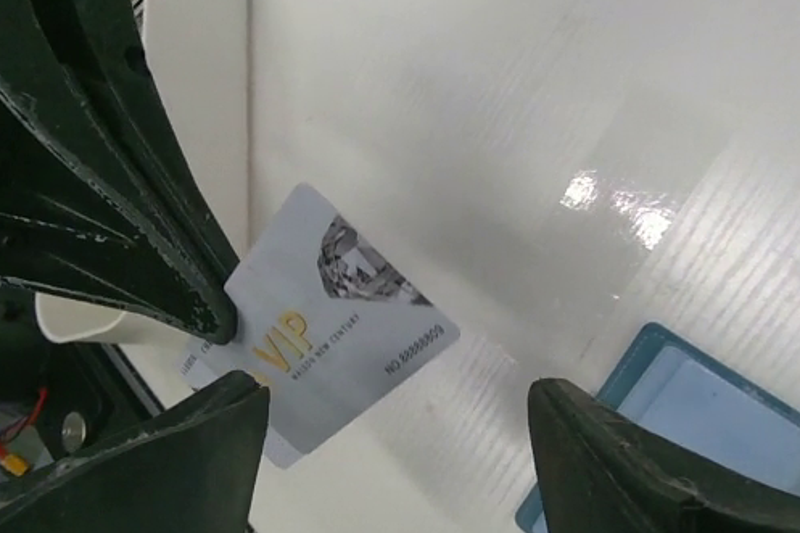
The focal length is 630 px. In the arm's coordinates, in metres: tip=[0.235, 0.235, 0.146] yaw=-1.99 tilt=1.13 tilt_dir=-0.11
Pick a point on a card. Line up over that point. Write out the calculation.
Card: at (337, 327)
Spot straight below the gripper: (583, 396)
Offset right in the picture ~ -0.023 m
Offset up in the picture ~ 0.015 m
Picture right, in the arm's axes = (cos(yaw), sin(yaw)) = (cos(-1.99), sin(-1.99)) = (-0.407, -0.913)
Picture up, in the arm's axes = (-sin(yaw), cos(yaw)) = (0.913, -0.407)
Move = offset right * picture right + offset up * picture up = -0.023 * (-0.407, -0.913) + 0.015 * (0.913, -0.407) = (0.023, 0.015) m
Goal = tip + move = (0.235, 0.235) + (0.023, 0.015) = (0.258, 0.250) m
Length of the move = sqrt(0.023**2 + 0.015**2) = 0.027 m
Already lined up (within 0.02 m)? 0.027 >= 0.02, so no
